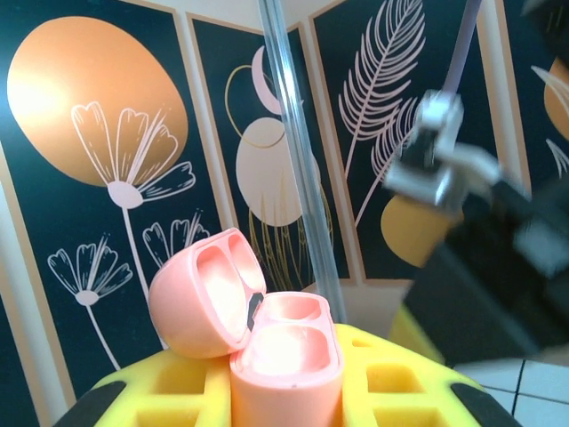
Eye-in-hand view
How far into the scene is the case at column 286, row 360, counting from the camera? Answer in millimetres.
Approximately 66 mm
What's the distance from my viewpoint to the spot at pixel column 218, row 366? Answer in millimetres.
Approximately 67 mm
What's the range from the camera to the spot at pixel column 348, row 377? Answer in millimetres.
Approximately 65 mm
